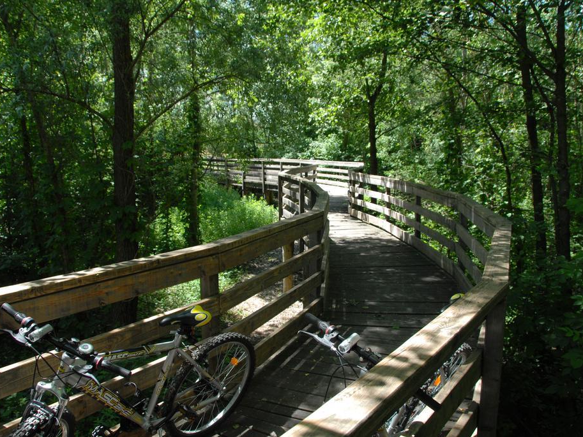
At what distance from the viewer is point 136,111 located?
8148mm

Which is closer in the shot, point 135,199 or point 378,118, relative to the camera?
point 135,199

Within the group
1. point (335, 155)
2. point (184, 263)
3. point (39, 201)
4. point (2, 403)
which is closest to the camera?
point (184, 263)

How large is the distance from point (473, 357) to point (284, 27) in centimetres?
989

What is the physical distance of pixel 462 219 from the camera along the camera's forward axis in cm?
590

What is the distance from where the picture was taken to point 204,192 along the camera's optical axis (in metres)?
14.5

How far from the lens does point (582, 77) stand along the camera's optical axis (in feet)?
29.6

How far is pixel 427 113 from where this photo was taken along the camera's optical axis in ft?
34.2

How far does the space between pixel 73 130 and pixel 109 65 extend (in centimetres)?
120

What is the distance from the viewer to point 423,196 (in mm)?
7532

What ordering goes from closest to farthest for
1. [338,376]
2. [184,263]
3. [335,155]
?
[184,263]
[338,376]
[335,155]

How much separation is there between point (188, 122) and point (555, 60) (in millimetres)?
6160

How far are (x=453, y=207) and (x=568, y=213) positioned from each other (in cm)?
144

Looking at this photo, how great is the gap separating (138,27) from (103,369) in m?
6.87

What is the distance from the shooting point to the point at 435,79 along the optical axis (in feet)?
54.4

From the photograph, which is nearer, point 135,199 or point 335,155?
point 135,199

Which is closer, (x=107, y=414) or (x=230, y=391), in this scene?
(x=230, y=391)

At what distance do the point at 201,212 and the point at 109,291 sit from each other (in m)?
13.2

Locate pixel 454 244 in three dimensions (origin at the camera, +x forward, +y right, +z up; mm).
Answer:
(6302, 2130, -334)

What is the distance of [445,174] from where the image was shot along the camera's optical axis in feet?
43.4

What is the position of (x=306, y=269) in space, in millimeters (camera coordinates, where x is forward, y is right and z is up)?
(5165, 157, -549)

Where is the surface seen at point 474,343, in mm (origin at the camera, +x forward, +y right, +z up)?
(3193, 1210, -829)

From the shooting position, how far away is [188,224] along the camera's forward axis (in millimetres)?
11860
